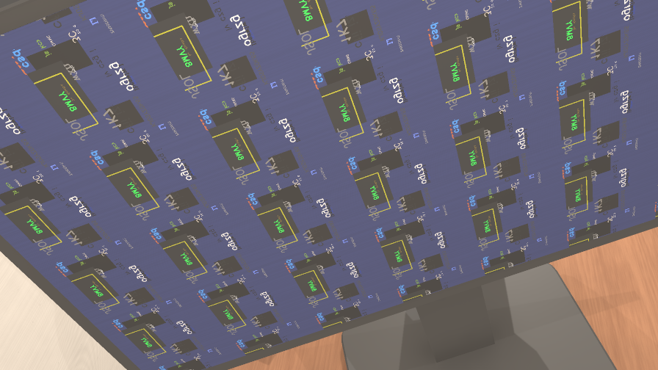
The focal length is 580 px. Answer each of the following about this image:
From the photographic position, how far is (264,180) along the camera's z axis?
35.4cm

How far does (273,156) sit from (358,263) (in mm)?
115

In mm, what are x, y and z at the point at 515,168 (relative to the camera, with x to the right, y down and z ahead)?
(121, -11, 379)

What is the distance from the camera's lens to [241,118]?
1.061 ft

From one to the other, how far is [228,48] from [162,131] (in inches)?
2.44

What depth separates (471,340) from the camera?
516 millimetres

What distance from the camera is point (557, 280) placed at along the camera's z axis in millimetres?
551

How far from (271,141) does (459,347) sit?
0.956 feet

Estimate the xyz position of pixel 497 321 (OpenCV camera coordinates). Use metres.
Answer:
(0.156, 0.126, 0.541)

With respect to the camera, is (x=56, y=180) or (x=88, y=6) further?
(x=56, y=180)

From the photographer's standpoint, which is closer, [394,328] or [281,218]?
[281,218]

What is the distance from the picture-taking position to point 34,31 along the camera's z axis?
0.276 metres

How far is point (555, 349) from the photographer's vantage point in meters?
0.504

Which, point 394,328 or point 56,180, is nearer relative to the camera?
point 56,180

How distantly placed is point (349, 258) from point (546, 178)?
0.143m

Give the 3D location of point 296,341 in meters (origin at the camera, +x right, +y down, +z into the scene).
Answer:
(-0.026, 0.124, 0.462)

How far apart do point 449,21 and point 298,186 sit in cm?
13.1

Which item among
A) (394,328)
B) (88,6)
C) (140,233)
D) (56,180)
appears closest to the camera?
(88,6)

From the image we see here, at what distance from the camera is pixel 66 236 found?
0.357 meters

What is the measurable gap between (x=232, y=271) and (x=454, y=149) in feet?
0.557

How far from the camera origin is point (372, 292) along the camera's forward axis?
43.7 centimetres

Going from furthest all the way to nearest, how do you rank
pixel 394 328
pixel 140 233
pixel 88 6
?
pixel 394 328, pixel 140 233, pixel 88 6

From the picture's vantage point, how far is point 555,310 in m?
0.530
